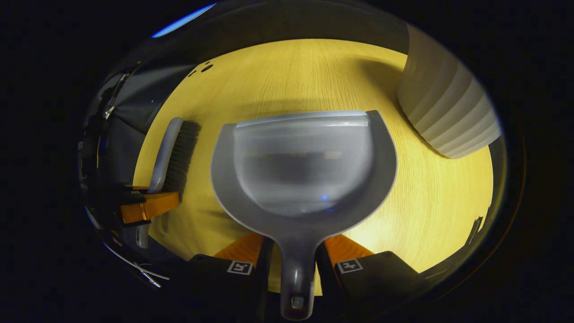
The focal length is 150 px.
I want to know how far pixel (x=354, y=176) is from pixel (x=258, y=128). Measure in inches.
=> about 5.2 in
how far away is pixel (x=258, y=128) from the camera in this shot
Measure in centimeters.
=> about 17.3 cm
